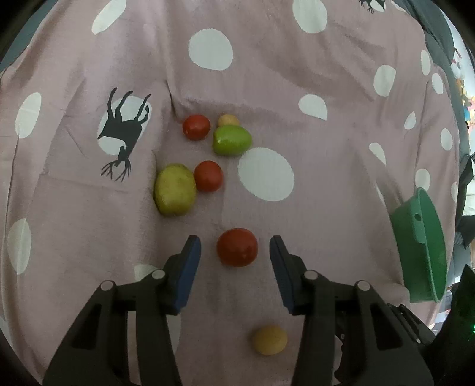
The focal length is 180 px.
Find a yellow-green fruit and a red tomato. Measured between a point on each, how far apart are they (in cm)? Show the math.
Yellow-green fruit: at (175, 190), depth ≈ 12.7 cm
Red tomato: at (237, 247), depth ≈ 12.5 cm
Gap in the image plane ≈ 6.0 cm
Depth gap = 12.7 − 12.5 = 0.2 cm
Distance = √(gap in the image plane² + depth gap²) = √(6.0² + 0.2²) = 6.0 cm
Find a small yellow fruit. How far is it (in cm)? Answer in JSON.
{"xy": [228, 120], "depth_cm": 18.6}
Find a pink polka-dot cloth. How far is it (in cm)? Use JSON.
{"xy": [267, 74], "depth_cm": 23.1}
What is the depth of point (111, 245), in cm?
11.8
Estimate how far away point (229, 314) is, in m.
0.120
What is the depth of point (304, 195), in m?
0.197
